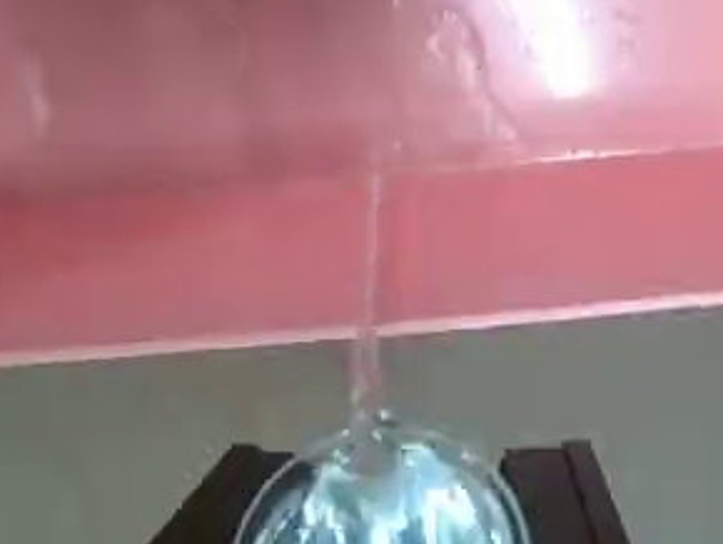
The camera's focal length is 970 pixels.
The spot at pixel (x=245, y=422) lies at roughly 0.41 m from the camera.
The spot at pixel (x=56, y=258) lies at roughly 0.33 m from the camera.
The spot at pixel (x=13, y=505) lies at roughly 0.43 m from the camera.
